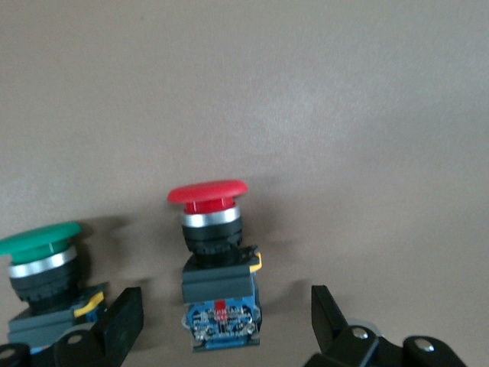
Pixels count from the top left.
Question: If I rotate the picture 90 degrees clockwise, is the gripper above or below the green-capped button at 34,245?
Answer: below

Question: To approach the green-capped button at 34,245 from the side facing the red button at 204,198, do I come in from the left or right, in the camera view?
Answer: right

